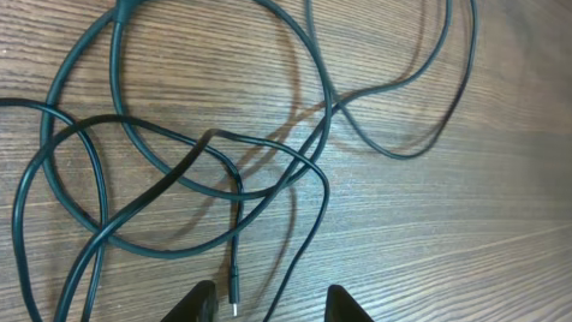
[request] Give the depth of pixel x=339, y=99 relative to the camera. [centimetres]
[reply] 26.4 cm, roughly.
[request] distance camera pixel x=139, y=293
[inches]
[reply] 7.9 in or so.
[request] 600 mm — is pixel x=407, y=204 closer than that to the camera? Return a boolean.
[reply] true
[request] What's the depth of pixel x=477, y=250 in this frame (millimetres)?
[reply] That's 394 mm.
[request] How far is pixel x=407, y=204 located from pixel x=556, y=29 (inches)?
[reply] That's roughly 11.7 in.
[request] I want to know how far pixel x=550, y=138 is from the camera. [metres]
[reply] It's 0.463 m away.
